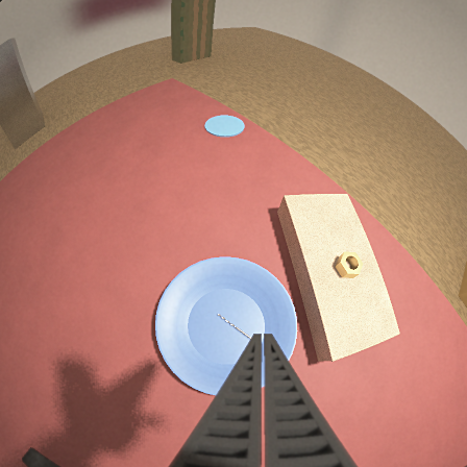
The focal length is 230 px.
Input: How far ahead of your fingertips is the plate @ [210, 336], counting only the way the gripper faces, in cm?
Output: The plate @ [210, 336]: 16.7 cm.
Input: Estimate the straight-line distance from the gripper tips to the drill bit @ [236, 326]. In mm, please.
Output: Around 203 mm, I'd say.
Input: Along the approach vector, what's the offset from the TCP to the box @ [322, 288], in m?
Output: Approx. 0.186 m.
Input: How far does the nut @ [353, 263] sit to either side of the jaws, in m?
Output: My estimate is 0.129 m to the right.
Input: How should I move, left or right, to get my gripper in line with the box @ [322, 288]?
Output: For the box @ [322, 288], it's right.
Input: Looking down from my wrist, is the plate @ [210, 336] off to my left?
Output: Yes
